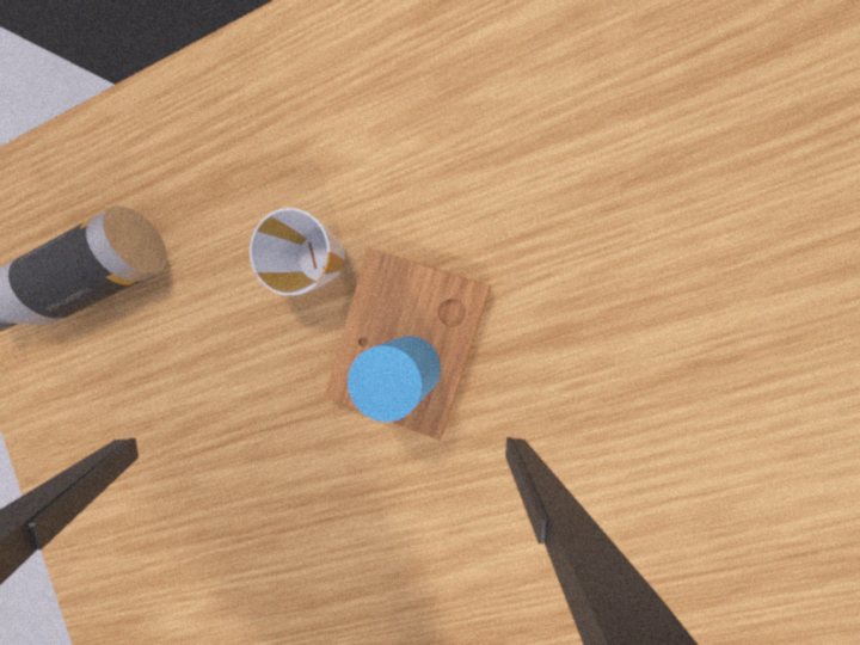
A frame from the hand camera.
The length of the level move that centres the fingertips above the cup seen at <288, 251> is 12 centimeters.
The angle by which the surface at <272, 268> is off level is 80°.
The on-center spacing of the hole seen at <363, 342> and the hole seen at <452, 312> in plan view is 7 centimeters.
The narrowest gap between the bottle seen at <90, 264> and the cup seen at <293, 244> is 10 centimeters.
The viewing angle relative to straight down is 12°.
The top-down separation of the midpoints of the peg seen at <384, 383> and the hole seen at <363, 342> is 4 centimeters.
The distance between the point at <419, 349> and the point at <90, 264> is 24 centimeters.
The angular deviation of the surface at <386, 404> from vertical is 90°.
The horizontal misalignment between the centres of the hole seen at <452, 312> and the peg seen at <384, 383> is 5 centimeters.
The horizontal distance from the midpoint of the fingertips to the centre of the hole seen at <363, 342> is 6 centimeters.
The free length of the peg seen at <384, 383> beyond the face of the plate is 6 centimeters.
